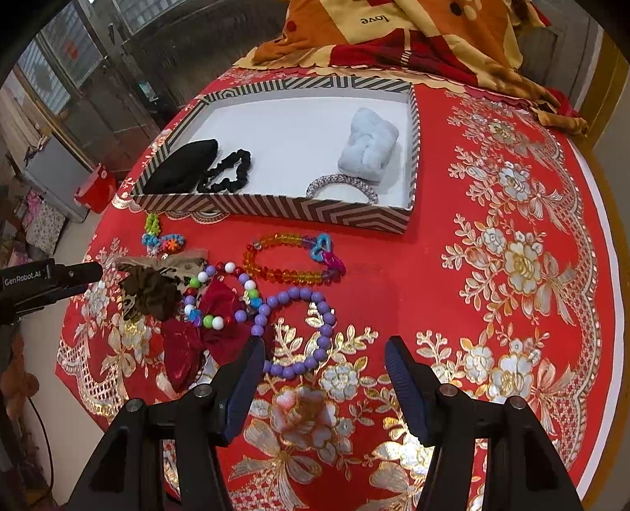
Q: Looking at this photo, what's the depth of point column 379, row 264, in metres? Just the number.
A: 0.196
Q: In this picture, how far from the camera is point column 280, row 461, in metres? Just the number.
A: 0.139
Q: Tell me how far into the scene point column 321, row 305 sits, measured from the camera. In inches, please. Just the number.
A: 7.1
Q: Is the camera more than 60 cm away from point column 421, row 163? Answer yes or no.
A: no
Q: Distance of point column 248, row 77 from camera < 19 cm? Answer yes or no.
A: no
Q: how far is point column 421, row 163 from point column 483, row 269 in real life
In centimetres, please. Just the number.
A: 12.9
